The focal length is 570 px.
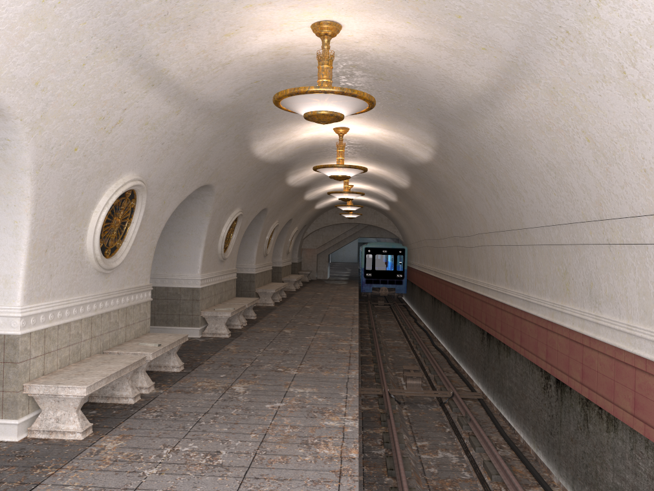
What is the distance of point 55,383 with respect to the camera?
5.39m

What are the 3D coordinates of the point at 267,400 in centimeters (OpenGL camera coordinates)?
(-71, -185, -686)

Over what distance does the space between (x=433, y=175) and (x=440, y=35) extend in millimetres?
6619

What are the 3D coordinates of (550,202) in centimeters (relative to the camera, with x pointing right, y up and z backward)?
(259, 50, -667)

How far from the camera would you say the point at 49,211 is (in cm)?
544

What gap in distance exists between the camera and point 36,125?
463 centimetres

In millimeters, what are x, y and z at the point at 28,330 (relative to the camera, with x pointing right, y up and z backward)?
(-2795, -794, -5378)

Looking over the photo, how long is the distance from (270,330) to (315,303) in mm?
6213

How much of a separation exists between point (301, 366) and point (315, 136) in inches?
177

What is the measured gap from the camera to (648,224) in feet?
15.3

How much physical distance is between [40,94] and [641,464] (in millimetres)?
5991

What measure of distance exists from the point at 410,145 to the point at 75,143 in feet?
21.6

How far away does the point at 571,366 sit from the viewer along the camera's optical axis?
665 centimetres

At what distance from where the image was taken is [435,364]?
13548mm

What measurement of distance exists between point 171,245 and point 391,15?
739cm

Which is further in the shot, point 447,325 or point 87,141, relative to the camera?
point 447,325

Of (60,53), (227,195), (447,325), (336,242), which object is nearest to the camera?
(60,53)

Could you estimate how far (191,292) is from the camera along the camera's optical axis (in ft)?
37.0

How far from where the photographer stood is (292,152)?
470 inches

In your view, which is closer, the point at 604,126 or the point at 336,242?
the point at 604,126

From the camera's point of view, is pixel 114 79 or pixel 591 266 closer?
pixel 114 79

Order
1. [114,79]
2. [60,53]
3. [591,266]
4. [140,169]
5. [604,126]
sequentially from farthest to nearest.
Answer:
1. [140,169]
2. [591,266]
3. [114,79]
4. [604,126]
5. [60,53]

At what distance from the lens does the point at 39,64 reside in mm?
4151
